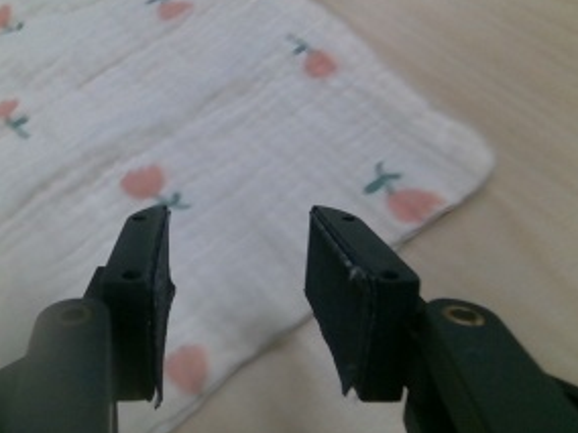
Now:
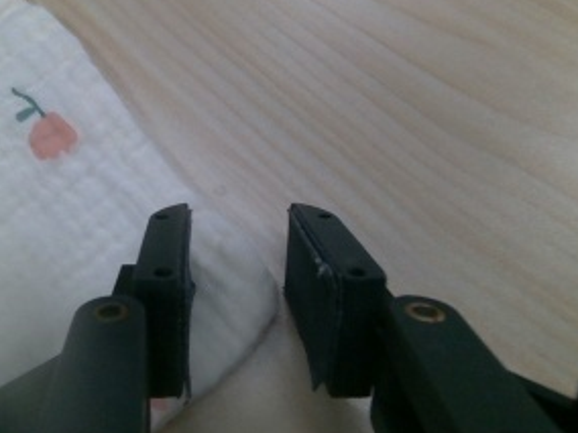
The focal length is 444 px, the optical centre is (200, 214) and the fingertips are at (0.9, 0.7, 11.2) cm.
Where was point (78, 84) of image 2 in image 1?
[333, 33]
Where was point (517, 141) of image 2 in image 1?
out of view
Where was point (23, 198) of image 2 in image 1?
[306, 99]
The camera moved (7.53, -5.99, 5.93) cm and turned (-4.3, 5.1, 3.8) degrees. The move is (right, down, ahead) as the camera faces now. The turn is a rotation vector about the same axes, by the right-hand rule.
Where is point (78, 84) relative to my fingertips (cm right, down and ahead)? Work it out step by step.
Same point in image 1: (333, 33)
Lens distortion: small
Corrected for the turn = (333, 33) rotated by (4.3, -5.1, -3.8) degrees = (281, -10)
Shift in x = 281 − 78 = 203 px
Pixels from centre = 281 − 200 = 81 px
Depth = (focal length × move right − pixels from centre × move ahead) ÷ shift = (444 × 7.53 − 81 × 5.93) ÷ 203 = (3343.32 − 480.33) ÷ 203 = 2862.99 ÷ 203 = 14.1 cm
Right of the camera = (x − centre x) × depth ÷ focal length = (78 − 200) × 14.1 ÷ 444 = -3.9 cm
Down from the camera = (y − centre y) × depth ÷ focal length = (84 − 214) × 14.1 ÷ 444 = -4.1 cm
Offset = (right, down, depth) − fingertips = (-3.9, -4.1, 14.1) − (0.9, 0.7, 11.2) = (-4.8, -4.8, 2.9) cm
Is that point where the fingertips would close? no
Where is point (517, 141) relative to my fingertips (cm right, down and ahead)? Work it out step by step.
Same point in image 1: out of view, so can't triangulate
Depth by eye ≈ 12.3 cm
Right of the camera = (x − centre x) × depth ÷ focal length = (517 − 200) × 12.3 ÷ 444 = 8.8 cm
Down from the camera = (y − centre y) × depth ÷ focal length = (141 − 214) × 12.3 ÷ 444 = -2.0 cm
Offset = (right, down, depth) − fingertips = (8.8, -2.0, 12.3) − (0.9, 0.7, 11.2) = (7.9, -2.7, 1.1) cm
Is that point where the fingertips would close? no
